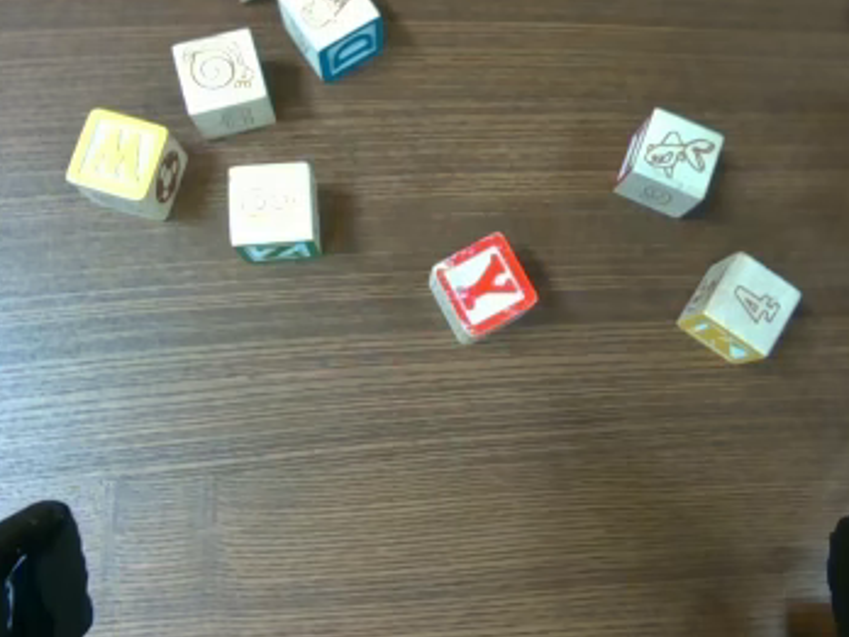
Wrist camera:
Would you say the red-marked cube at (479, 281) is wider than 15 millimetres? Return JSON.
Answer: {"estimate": true}
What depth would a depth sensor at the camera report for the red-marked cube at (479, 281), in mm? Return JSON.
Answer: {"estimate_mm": 291}
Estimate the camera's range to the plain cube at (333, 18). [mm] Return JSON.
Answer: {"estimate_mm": 309}
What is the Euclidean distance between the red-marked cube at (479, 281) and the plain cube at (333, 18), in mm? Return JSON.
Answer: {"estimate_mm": 119}
